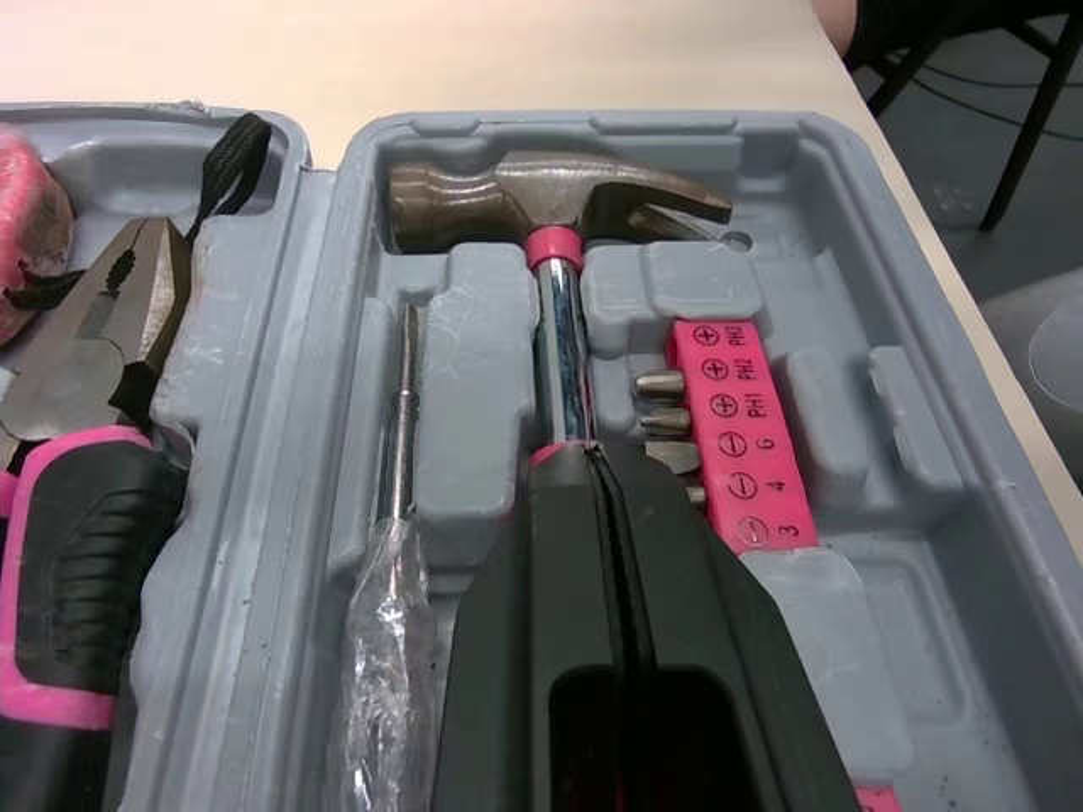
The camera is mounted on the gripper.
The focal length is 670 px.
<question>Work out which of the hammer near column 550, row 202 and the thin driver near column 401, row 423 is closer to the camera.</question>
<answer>It looks like the thin driver is nearer.</answer>
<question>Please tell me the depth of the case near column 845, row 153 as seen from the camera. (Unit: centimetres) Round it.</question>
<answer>Its depth is about 15cm.</answer>
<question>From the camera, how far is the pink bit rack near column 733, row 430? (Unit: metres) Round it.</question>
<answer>About 0.11m from the camera.</answer>
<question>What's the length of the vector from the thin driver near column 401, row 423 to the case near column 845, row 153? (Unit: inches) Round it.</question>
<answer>About 5in, straight-line.</answer>
